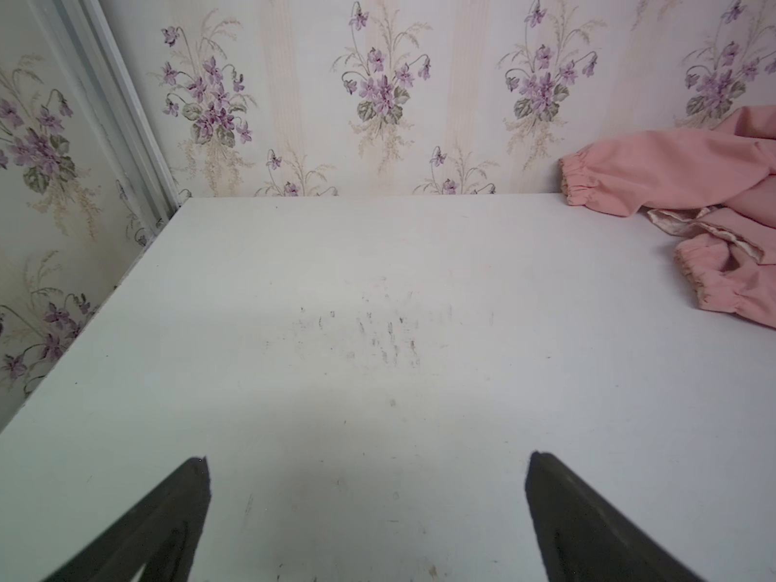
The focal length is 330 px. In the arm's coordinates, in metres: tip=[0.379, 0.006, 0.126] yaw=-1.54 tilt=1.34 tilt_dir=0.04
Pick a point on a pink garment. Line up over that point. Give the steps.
Pink garment: at (744, 275)
Where the gripper would land: (380, 578)
Error right in the image ~ 0.328 m
Error up in the image ~ 0.182 m
Image right, in the arm's axes = (cos(yaw), sin(yaw)) = (cos(-1.54), sin(-1.54)) = (0.031, -1.000)
Image up, in the arm's axes = (-sin(yaw), cos(yaw)) = (1.000, 0.031)
Move = error right * image right + error up * image up = 0.328 * (0.031, -1.000) + 0.182 * (1.000, 0.031) = (0.192, -0.322) m
Goal = tip + move = (0.379, 0.006) + (0.192, -0.322) = (0.571, -0.316) m
Distance to move = sqrt(0.192**2 + (-0.322)**2) = 0.375 m
Lined up before moving (within 0.02 m)? 0.375 >= 0.02, so no
